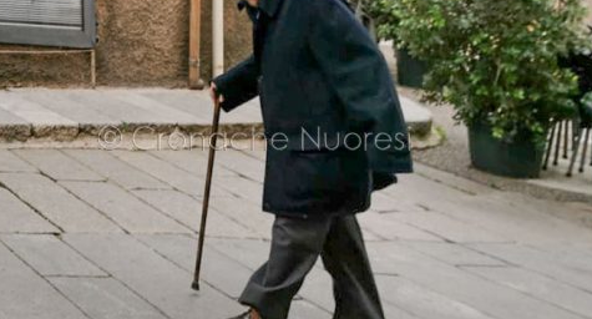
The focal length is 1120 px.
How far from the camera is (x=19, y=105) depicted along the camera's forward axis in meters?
7.73

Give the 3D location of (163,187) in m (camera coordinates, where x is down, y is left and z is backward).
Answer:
(0.17, 0.78, -6.61)

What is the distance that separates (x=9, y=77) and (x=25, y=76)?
0.13 m

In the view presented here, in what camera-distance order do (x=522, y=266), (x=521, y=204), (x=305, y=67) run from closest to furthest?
(x=305, y=67)
(x=522, y=266)
(x=521, y=204)

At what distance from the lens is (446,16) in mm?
7805

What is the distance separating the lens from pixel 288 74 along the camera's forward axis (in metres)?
4.02

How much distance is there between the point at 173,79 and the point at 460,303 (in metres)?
4.56

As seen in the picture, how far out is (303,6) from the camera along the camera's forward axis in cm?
398

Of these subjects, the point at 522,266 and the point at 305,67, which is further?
the point at 522,266

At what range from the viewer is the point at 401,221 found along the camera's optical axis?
6570mm

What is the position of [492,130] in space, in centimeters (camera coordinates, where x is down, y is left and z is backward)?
(-20, -134, -767)

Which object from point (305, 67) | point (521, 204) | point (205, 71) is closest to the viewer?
point (305, 67)

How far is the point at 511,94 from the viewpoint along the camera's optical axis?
7.55 metres

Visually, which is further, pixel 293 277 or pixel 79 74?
pixel 79 74

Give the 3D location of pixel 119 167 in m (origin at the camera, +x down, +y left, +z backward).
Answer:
(0.05, 1.10, -6.95)

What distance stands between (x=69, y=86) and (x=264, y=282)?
4.81 meters

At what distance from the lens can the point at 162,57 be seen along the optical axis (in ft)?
29.4

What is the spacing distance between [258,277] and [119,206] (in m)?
2.07

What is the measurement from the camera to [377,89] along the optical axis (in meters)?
3.91

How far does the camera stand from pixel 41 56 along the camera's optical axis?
27.5ft

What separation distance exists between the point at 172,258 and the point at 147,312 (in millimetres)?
816

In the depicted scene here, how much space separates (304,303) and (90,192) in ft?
6.46

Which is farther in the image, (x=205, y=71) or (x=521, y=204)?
(x=205, y=71)
